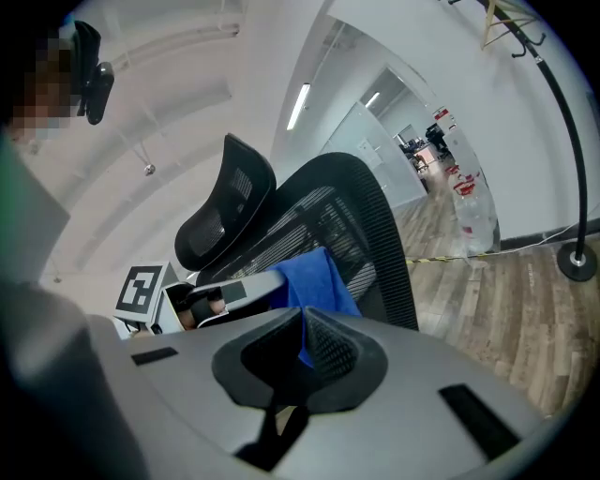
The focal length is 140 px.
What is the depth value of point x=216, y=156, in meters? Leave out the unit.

2.940

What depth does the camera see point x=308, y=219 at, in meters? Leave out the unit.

0.205

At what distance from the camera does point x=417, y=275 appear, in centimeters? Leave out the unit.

103.9

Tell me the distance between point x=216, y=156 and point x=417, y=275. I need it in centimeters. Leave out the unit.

443.7

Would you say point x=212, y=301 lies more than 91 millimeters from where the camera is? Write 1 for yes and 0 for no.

1

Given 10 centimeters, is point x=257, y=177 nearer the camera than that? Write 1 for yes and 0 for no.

0

